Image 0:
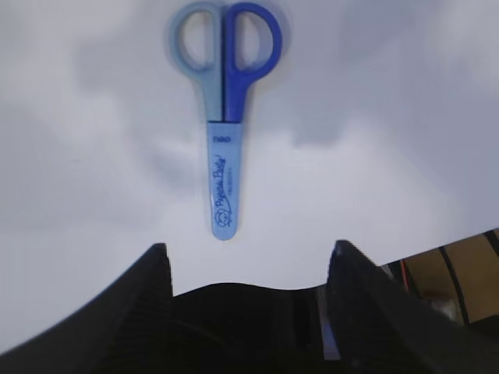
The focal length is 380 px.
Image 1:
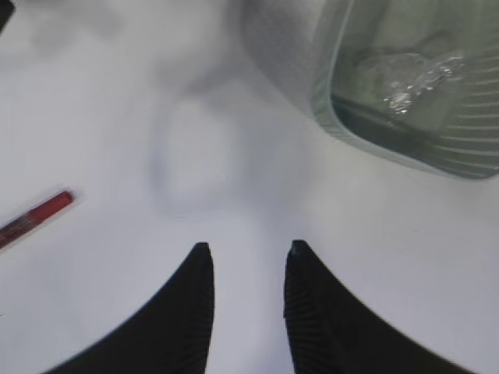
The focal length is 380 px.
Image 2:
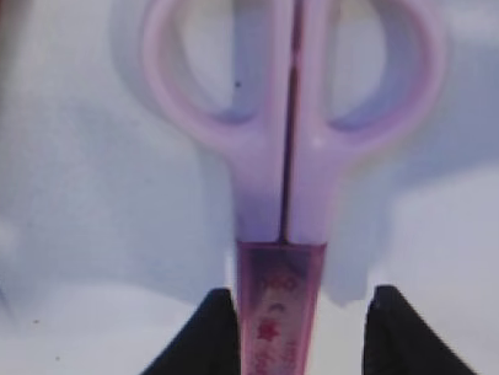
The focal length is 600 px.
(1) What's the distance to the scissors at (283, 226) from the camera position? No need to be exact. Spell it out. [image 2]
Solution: Five inches.
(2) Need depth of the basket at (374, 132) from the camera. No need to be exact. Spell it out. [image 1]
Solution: Fourteen inches.
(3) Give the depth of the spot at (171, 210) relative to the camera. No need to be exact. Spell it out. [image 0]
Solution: Nine inches.
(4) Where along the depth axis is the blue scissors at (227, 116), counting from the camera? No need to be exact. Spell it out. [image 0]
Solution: Seven inches.
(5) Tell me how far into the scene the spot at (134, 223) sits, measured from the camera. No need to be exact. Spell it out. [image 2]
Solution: Five inches.
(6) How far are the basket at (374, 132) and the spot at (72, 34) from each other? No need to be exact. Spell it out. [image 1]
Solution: Eleven inches.
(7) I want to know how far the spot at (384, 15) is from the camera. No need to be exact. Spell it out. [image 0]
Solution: Seven inches.
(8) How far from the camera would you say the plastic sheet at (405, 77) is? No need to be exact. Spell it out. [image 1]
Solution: Twelve inches.
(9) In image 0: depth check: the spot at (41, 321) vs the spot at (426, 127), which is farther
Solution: The spot at (41, 321).
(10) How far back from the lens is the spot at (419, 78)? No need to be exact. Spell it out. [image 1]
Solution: Twelve inches.
